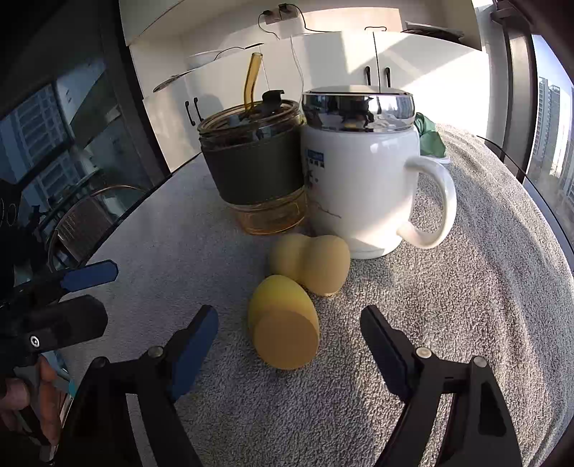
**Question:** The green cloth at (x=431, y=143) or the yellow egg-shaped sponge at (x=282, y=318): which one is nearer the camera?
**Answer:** yellow egg-shaped sponge

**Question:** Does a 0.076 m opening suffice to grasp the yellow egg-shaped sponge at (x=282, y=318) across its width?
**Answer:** Yes

